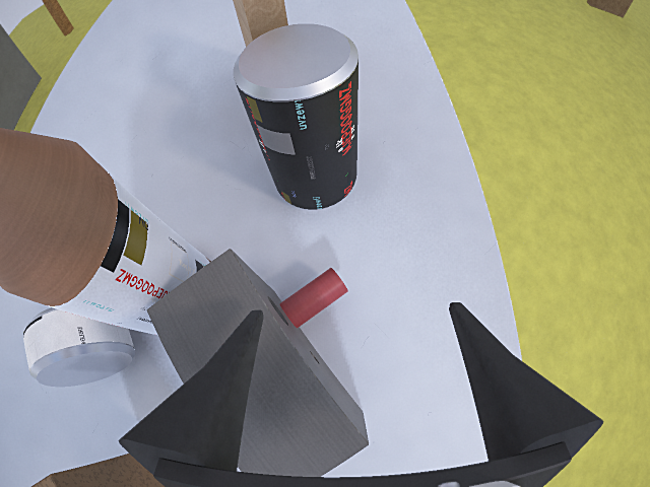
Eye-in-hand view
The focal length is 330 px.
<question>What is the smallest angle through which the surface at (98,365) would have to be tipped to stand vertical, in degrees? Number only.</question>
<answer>0</answer>
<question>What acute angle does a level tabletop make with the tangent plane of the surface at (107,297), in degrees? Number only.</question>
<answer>90</answer>
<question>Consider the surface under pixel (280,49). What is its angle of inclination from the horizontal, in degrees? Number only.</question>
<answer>0</answer>
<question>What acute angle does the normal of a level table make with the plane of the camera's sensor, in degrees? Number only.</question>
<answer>69</answer>
